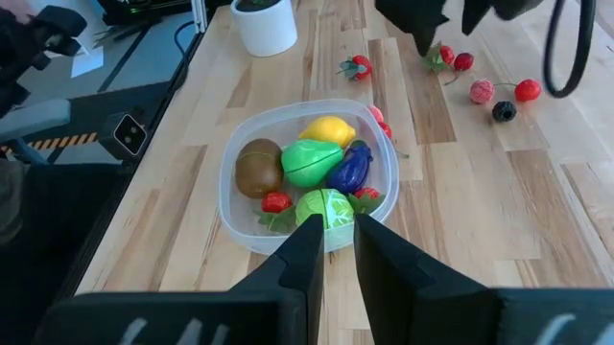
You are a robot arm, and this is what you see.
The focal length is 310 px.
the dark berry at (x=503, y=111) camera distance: 34 cm
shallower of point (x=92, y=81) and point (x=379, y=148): point (x=379, y=148)
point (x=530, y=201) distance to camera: 29 cm
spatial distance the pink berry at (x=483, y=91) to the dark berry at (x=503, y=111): 4 cm
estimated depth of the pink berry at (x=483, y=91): 36 cm
